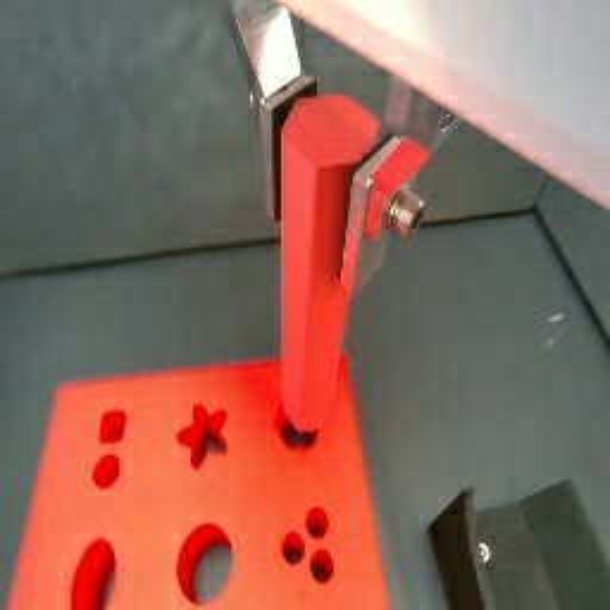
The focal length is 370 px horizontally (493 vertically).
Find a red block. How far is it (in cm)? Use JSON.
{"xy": [208, 458], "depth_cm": 26.6}
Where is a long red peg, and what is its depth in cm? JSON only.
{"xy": [322, 139], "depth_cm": 11.9}
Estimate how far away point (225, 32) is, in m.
0.383
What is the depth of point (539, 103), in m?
0.062
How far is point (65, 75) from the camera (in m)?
0.370
